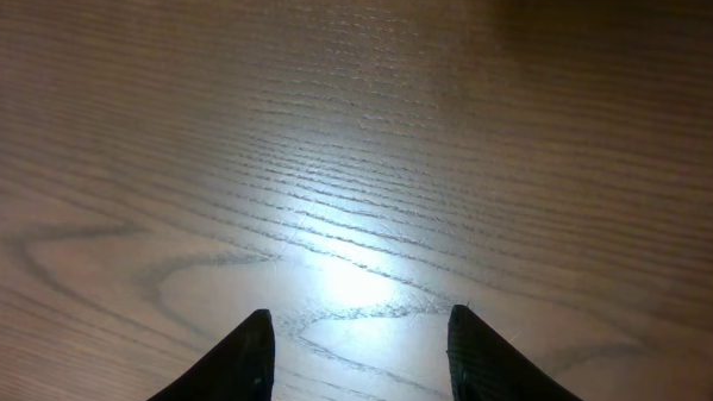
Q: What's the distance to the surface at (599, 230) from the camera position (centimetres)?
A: About 17.6 cm
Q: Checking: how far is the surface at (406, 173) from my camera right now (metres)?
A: About 0.184 m
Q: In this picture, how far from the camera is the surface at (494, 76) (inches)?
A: About 6.4 in
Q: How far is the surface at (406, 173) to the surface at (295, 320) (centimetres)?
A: About 11.1 cm
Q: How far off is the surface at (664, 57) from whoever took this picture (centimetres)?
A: About 14.9 cm
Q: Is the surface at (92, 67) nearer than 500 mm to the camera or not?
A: Yes
